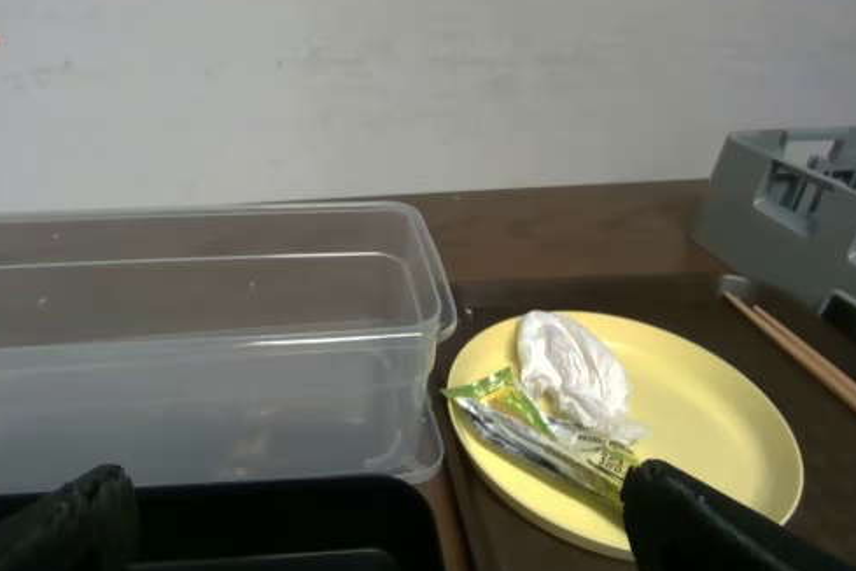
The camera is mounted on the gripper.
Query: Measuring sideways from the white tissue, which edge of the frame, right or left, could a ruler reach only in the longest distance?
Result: Left
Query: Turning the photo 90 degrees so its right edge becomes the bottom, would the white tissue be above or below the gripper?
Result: Below
